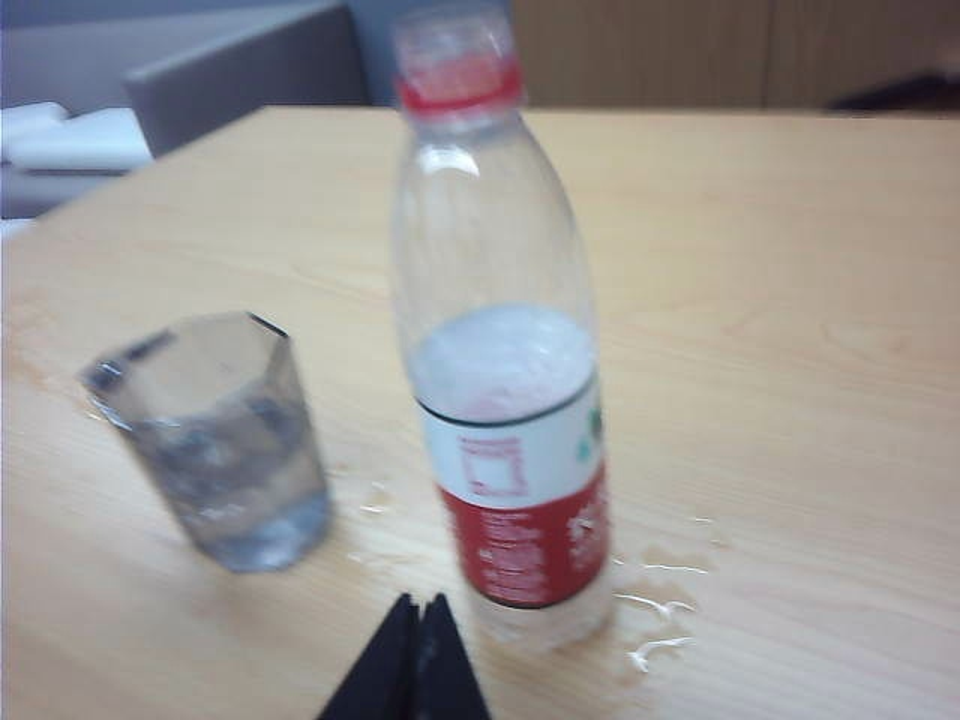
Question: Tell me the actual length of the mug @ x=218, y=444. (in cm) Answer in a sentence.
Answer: Lengthwise, the mug @ x=218, y=444 comes in at around 12.7 cm.

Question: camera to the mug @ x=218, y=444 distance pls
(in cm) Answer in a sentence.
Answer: Looking through the camera, the mug @ x=218, y=444 is about 28.0 cm away.

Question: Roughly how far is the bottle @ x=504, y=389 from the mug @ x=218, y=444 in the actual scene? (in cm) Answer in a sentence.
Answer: A straight line from the bottle @ x=504, y=389 to the mug @ x=218, y=444 would be 14.4 cm long.

